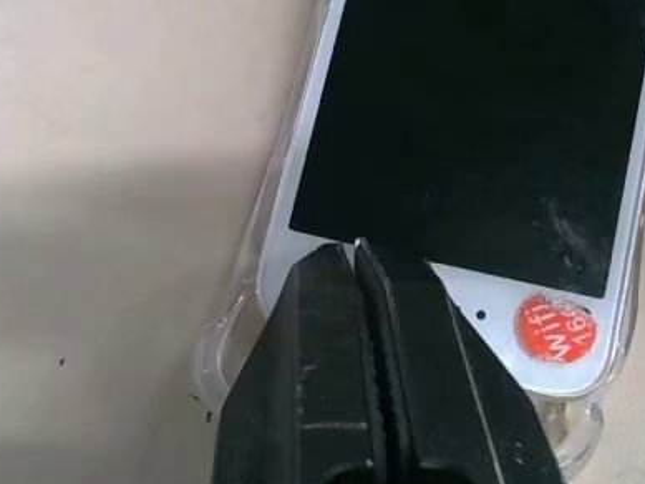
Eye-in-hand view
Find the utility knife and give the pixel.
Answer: I can't tell, because I don't see any utility knife.
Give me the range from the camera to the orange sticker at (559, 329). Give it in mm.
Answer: 96 mm
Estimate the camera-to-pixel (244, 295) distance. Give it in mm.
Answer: 104 mm
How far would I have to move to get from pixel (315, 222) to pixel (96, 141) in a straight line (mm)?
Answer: 44 mm
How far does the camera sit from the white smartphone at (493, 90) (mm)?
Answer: 104 mm
